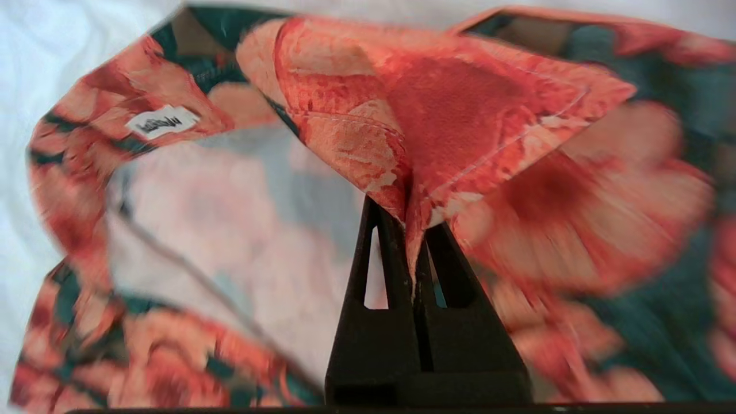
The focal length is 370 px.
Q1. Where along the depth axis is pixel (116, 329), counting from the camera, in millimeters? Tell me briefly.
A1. From where the picture was taken, pixel (116, 329) is about 295 mm away.

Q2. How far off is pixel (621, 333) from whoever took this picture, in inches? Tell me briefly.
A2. The estimated depth of pixel (621, 333) from the camera is 6.9 in.

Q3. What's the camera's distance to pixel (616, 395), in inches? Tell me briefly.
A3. Pixel (616, 395) appears at a camera distance of 7.1 in.

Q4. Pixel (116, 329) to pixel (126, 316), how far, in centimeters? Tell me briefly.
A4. Measured in 3D, the distance from pixel (116, 329) to pixel (126, 316) is 2.1 cm.

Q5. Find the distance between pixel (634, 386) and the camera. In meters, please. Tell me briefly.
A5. From the viewpoint of this photo, pixel (634, 386) is 0.175 m away.

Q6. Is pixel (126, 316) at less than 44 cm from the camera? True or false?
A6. true

